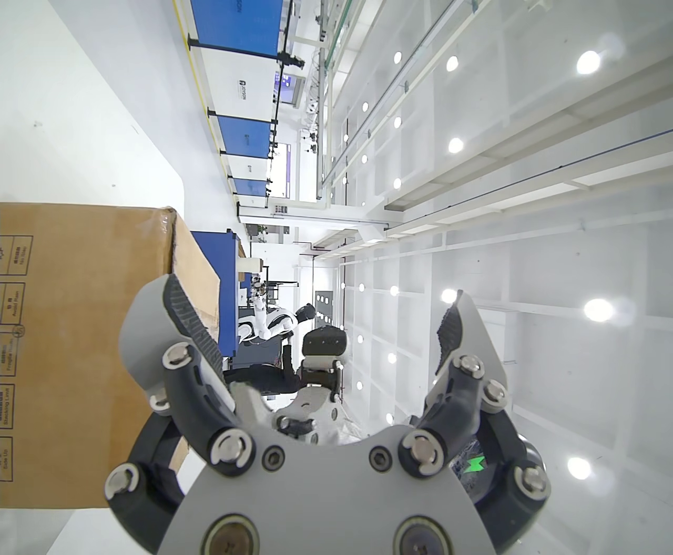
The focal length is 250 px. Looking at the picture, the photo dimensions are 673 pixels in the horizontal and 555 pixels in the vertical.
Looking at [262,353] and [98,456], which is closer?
[98,456]

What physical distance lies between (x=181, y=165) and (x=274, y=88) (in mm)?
1665

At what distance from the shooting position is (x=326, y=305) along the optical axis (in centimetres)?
916.3

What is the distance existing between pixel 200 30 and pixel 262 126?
1572mm

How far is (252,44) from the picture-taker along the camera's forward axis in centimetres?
264.0

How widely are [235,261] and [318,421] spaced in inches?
44.16

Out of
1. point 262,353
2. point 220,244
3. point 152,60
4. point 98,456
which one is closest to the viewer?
point 98,456

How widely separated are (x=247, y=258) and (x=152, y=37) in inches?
85.71

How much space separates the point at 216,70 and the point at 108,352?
13.092 ft

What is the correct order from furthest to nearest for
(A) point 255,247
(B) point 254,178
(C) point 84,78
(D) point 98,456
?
1. (A) point 255,247
2. (B) point 254,178
3. (C) point 84,78
4. (D) point 98,456

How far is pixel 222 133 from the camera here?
4.044 metres

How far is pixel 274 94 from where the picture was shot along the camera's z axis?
131.59 inches

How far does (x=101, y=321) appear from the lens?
0.189 metres

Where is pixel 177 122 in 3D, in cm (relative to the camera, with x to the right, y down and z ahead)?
(-158.1, -170.6, 256.2)

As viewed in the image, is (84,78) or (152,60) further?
(152,60)

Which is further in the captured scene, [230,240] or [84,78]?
[230,240]

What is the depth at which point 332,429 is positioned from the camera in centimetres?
25.0

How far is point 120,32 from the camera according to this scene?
4.580ft

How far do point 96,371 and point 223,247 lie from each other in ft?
3.625

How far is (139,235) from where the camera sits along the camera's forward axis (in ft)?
0.677

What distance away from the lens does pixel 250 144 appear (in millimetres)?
4407

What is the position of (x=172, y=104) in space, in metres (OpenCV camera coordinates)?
(-1.530, -1.772, 2.374)

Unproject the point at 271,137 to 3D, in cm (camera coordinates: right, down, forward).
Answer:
(-97.7, -253.9, 429.5)
